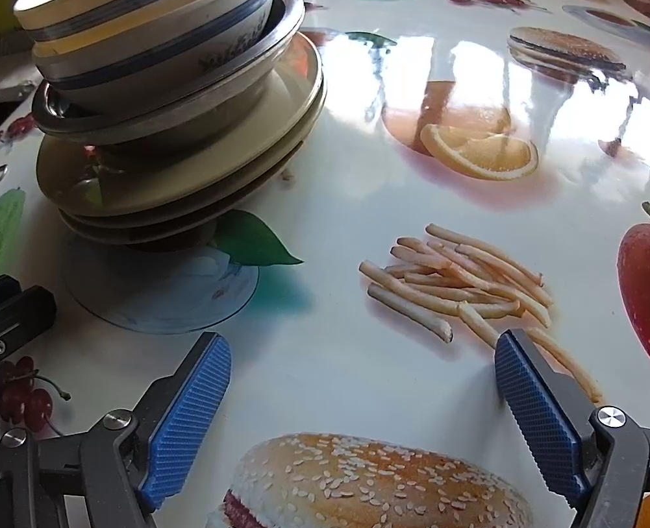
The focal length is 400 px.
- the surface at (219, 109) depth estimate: 0.14 m
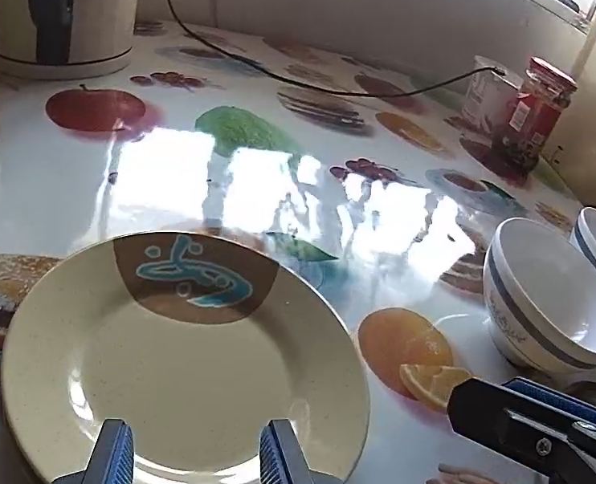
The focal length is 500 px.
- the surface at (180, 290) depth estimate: 0.22 m
